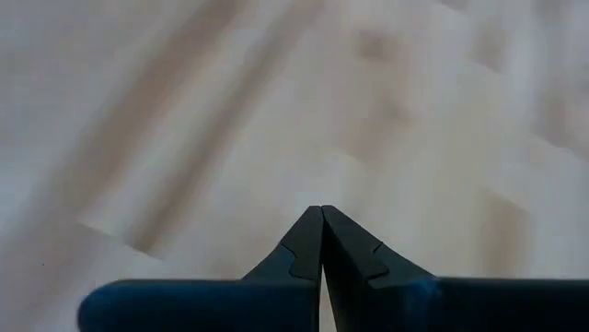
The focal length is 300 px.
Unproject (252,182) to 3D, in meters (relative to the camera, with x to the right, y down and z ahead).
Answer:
(-0.028, 0.009, 0.193)

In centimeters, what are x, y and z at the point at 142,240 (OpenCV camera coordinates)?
(-8.8, 4.1, 16.9)

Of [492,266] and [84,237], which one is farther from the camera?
[492,266]

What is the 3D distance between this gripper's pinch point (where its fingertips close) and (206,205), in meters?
0.097

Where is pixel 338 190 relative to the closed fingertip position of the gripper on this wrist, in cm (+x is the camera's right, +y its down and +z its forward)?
(1.8, -0.5, 8.9)

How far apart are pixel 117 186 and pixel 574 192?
324mm

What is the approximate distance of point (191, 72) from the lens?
221mm

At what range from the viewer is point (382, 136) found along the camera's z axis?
0.222 metres

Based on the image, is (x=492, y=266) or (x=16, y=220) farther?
(x=492, y=266)

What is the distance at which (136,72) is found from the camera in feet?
0.703

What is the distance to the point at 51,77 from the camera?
0.665ft

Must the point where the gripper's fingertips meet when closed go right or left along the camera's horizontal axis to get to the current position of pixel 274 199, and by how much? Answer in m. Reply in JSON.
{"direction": "left", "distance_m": 0.024}

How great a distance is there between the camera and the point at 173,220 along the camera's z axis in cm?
17.6

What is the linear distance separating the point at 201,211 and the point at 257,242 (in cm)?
3.9

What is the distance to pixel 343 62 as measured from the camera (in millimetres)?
247

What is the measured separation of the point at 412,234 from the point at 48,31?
29.7cm

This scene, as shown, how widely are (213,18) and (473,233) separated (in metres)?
0.256

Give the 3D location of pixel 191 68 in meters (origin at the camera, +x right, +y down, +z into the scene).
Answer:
(-0.078, -0.075, 0.222)

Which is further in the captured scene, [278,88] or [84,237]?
[278,88]

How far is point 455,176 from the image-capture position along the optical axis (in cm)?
21.6

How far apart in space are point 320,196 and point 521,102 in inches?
8.06

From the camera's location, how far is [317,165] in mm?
204

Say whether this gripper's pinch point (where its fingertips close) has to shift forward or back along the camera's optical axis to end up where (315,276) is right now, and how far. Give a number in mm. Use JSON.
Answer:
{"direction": "back", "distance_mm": 50}

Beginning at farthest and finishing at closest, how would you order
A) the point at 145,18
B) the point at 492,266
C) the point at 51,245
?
the point at 145,18
the point at 492,266
the point at 51,245

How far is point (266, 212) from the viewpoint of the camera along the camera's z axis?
186mm

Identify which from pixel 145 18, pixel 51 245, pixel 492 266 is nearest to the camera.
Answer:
pixel 51 245

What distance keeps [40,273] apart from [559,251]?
0.319 metres
